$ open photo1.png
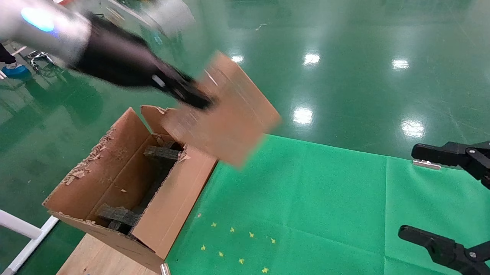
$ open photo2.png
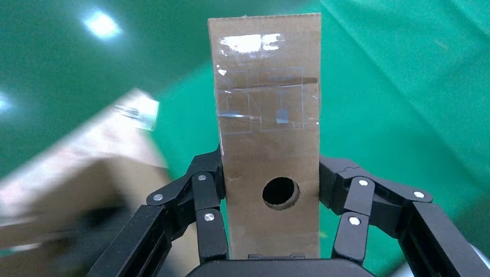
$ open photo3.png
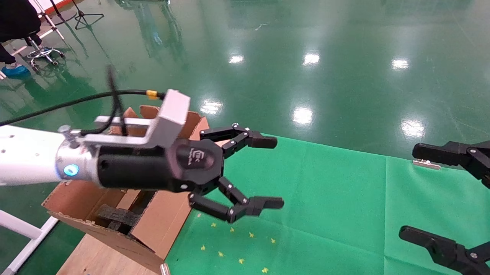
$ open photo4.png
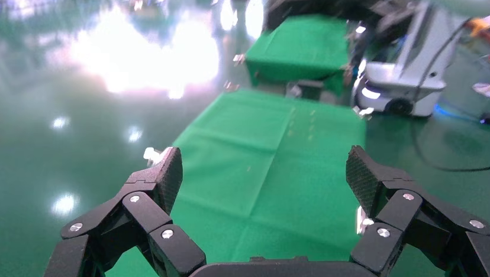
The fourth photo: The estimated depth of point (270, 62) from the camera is 1.444 m.
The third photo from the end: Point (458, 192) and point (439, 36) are 0.382 m apart.
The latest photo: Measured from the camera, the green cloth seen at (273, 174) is 0.745 m away.
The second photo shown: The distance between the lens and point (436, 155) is 0.568 m.
